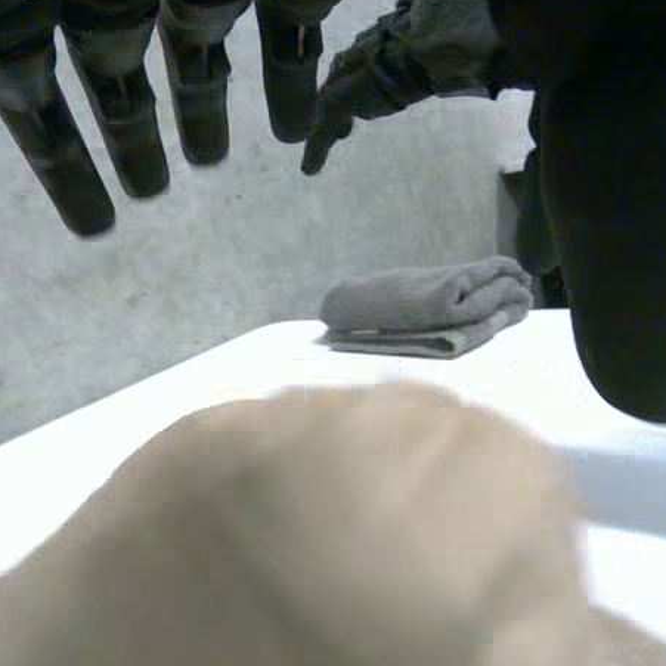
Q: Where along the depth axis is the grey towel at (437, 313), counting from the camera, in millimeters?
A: 578 millimeters
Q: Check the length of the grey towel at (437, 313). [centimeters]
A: 23.0 centimeters
